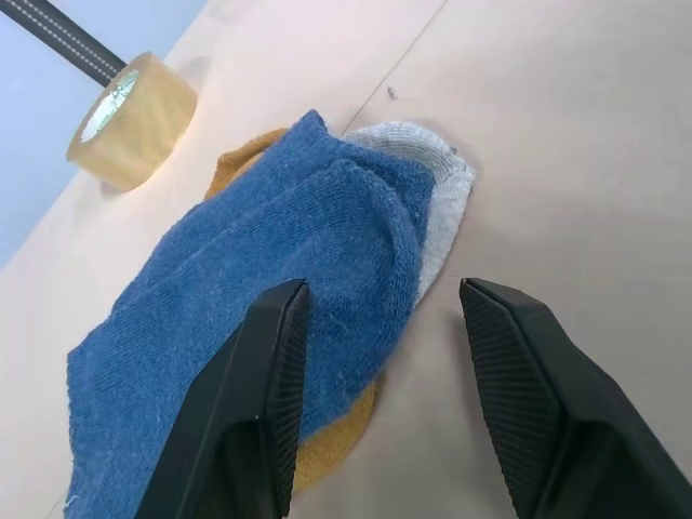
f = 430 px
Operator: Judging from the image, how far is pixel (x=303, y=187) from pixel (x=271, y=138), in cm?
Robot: 6.3 cm
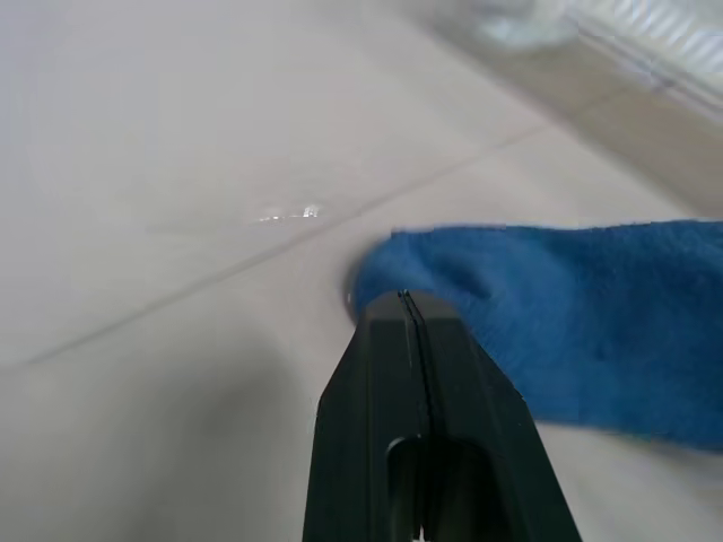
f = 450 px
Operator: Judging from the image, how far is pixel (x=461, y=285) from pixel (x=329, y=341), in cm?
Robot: 4.7 cm
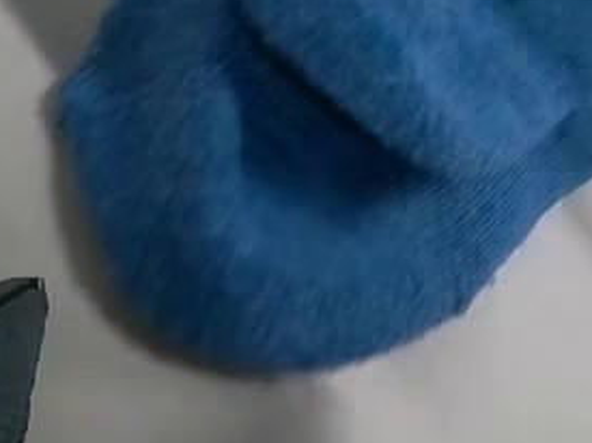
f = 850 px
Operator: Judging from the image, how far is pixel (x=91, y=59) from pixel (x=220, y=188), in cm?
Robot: 2.7 cm
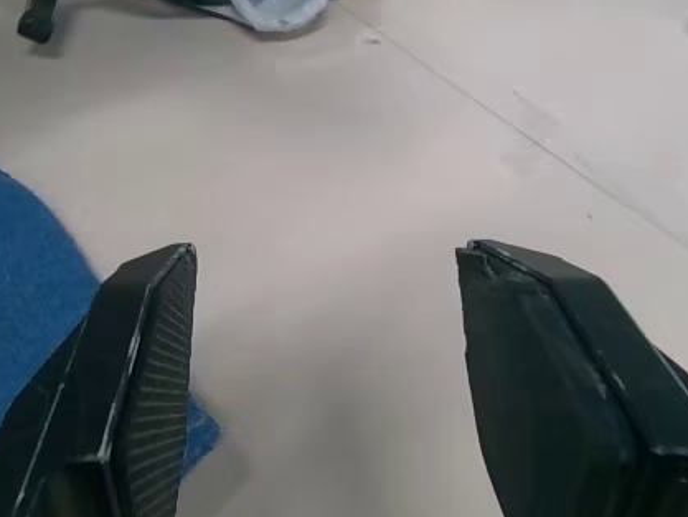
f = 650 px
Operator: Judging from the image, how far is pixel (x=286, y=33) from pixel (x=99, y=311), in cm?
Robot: 27.1 cm
